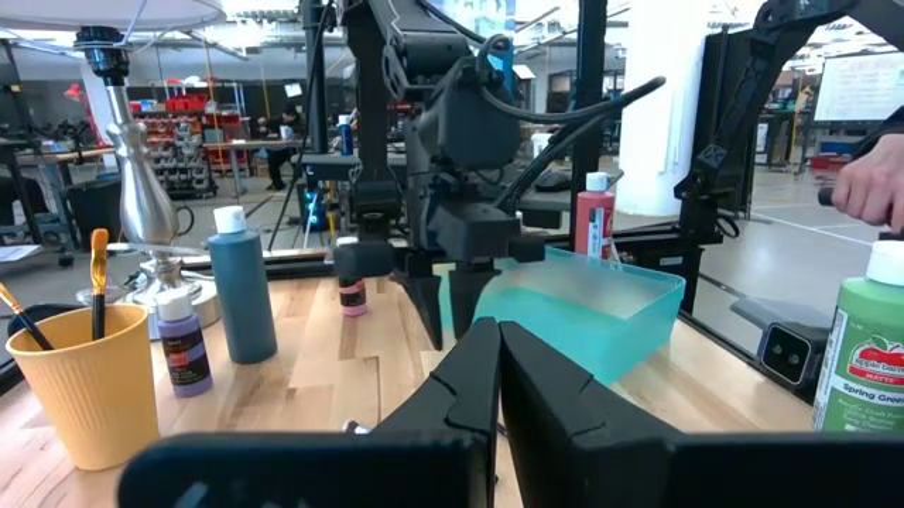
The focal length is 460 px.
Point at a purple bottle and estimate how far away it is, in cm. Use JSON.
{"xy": [177, 318], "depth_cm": 42.0}
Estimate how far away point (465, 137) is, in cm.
29.1
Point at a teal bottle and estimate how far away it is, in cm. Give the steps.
Position in the image: (236, 251)
Edges: (228, 206), (254, 362)
Size in the image = sqrt((254 - 228)^2 + (362 - 206)^2) = 158 px
Physical size ≈ 17.0 cm
Distance = focal length * physical size / size in the image = 460 * 17.0 / 158 = 49.5 cm
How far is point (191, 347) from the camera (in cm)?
43.0
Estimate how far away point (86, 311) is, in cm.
35.9
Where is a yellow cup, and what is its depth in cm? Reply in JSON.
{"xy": [89, 378], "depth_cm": 32.1}
